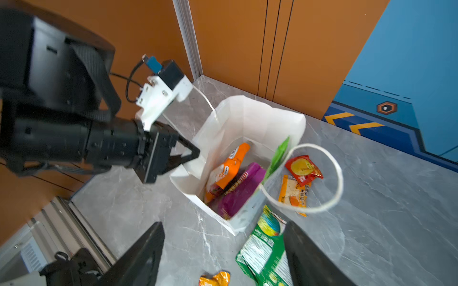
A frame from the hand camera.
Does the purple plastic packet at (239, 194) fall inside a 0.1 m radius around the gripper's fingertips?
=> no
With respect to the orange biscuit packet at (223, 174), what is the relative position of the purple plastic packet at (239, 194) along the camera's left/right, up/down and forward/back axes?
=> 0.037 m right, 0.045 m down, 0.012 m forward
